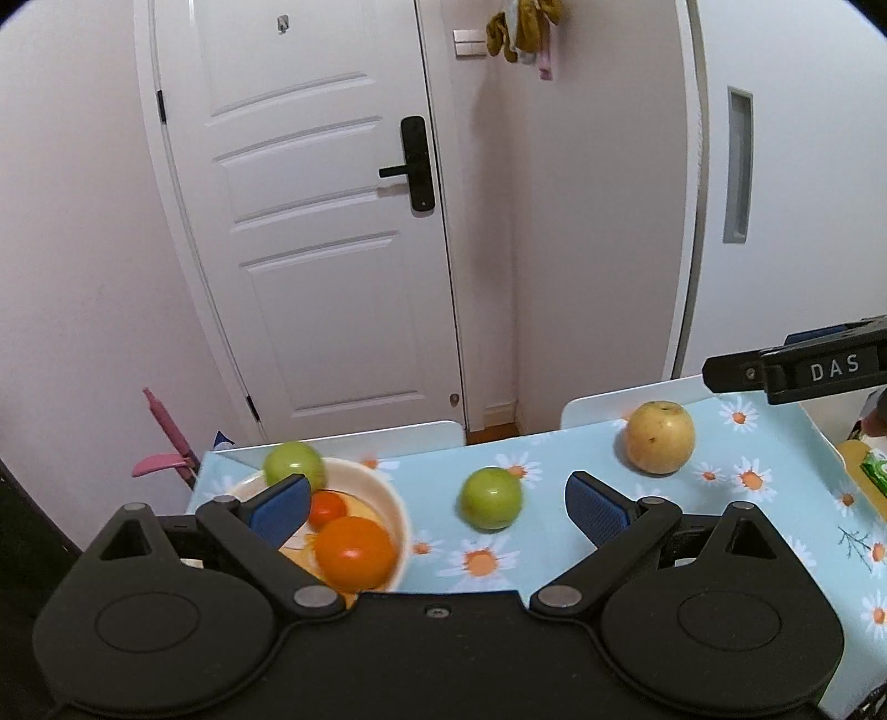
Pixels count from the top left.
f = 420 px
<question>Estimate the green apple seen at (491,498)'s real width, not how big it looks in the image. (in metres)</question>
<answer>Best guess: 0.051 m.</answer>
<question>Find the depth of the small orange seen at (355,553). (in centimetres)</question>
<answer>27.5 cm, roughly.</answer>
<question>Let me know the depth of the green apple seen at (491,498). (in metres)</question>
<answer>Depth: 0.316 m.</answer>
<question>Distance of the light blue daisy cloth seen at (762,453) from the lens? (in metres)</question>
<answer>It's roughly 0.347 m from the lens.</answer>
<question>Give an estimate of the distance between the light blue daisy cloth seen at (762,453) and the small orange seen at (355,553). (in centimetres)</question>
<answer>About 42.4 cm apart.</answer>
